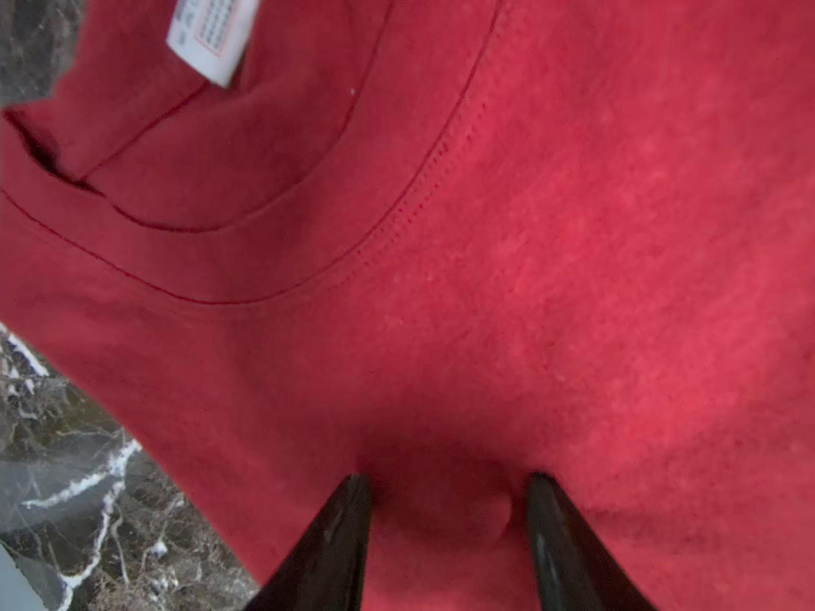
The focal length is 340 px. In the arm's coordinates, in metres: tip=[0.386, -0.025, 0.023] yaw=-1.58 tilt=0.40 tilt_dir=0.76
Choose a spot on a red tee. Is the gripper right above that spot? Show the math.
Red tee: pixel (602, 265)
Going straight down, the gripper lands at: (454, 481)
Error right in the picture ≈ 0.036 m
Error up in the picture ≈ 0.059 m
Picture right, in the arm's axes = (cos(yaw), sin(yaw)) = (cos(-1.58), sin(-1.58)) = (-0.009, -1.000)
Picture up, in the arm's axes = (-sin(yaw), cos(yaw)) = (1.000, -0.009)
Move = error right * picture right + error up * picture up = 0.036 * (-0.009, -1.000) + 0.059 * (1.000, -0.009) = (0.059, -0.037) m
New position = tip + move = (0.386, -0.025) + (0.059, -0.037) = (0.445, -0.062) m
Distance to move = sqrt(0.059^2 + (-0.037)^2) = 0.070 m
Lined up (within 0.02 m)? 0.070 >= 0.02, so no
